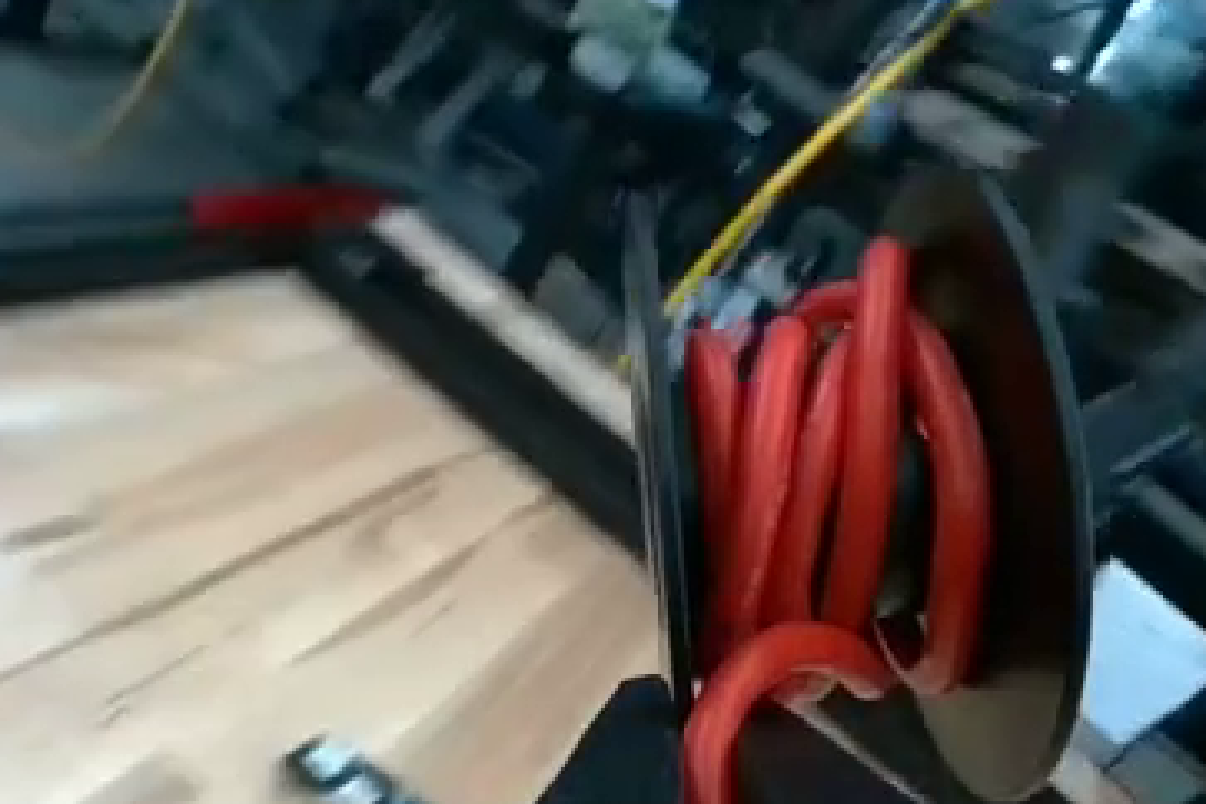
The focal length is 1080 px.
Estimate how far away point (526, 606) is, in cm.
46.6
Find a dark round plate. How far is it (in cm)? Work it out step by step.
Location: (1005, 722)
Edge pixels: (973, 174), (1020, 797)
Size in the image = sqrt((1020 - 973)^2 + (797 - 174)^2) = 625 px
Actual size ≈ 6.3 cm
Depth = focal length * actual size / size in the image = 1080 * 6.3 / 625 = 10.9 cm
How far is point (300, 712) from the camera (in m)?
0.35
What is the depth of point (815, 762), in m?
0.08
